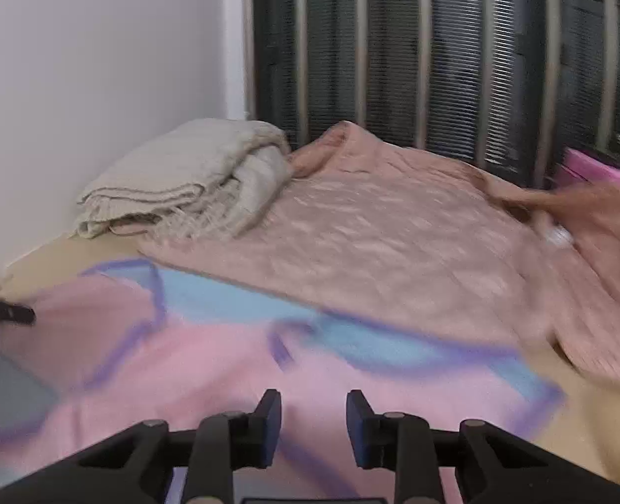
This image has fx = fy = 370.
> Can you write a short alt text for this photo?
A robot gripper faces a bed with rumpled covers and a folded blanket.
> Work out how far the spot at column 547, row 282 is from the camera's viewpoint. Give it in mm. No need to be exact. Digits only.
299
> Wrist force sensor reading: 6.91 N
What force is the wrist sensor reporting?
The wrist sensor is reporting 6.91 N.
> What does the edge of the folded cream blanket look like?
It has a shaggy fringe along its edge.
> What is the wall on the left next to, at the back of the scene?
The wall is next to a dark window with vertical bars.
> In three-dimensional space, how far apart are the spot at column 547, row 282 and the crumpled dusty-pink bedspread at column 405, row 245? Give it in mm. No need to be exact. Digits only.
176
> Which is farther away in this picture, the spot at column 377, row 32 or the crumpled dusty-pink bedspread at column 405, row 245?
spot at column 377, row 32
